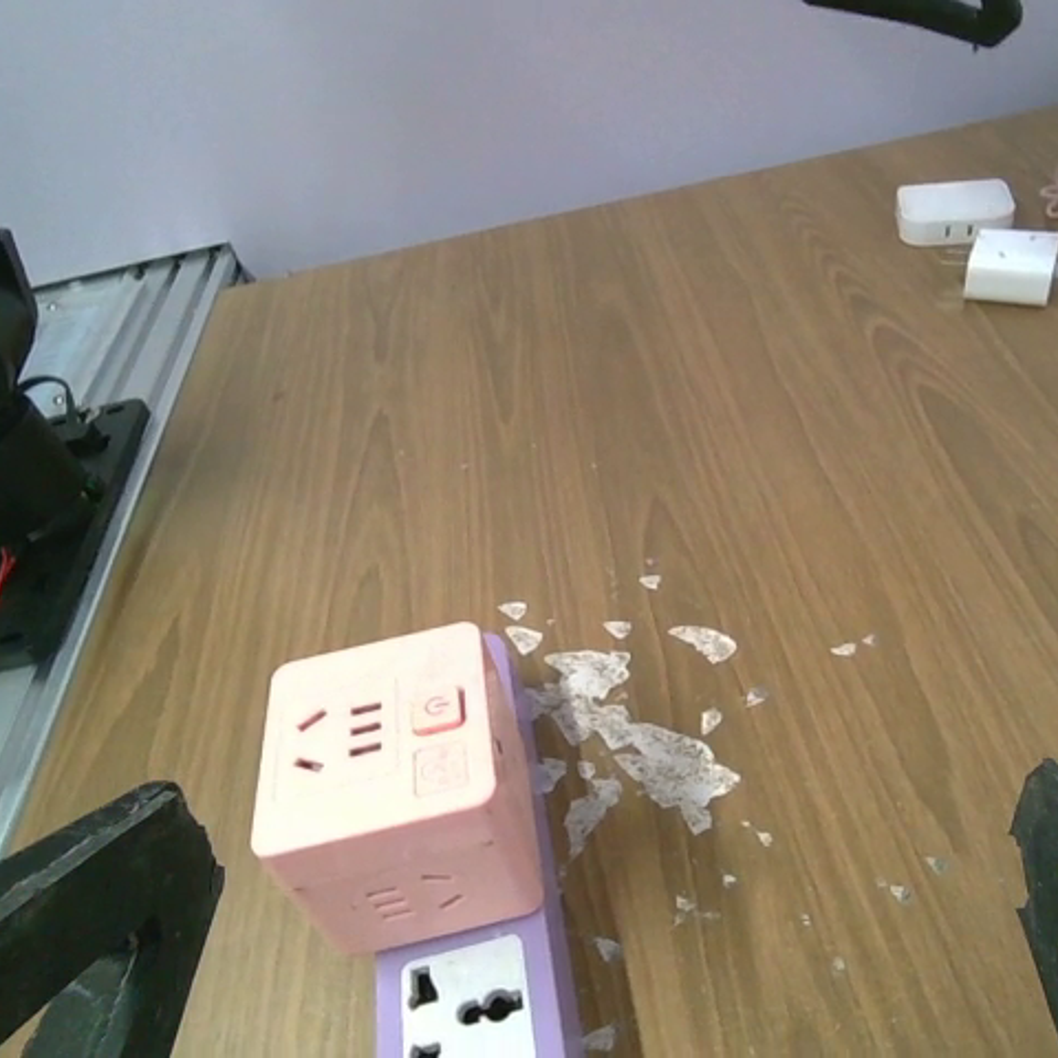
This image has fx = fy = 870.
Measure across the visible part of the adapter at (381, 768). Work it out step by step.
Actual size ≈ 8.0 cm
Edges: (353, 648), (421, 940)
Size in pixels = √((421 − 353)² + (940 − 648)²) = 300 px
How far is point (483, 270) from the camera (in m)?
0.590
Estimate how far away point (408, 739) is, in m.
0.214
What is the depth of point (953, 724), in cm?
29.3
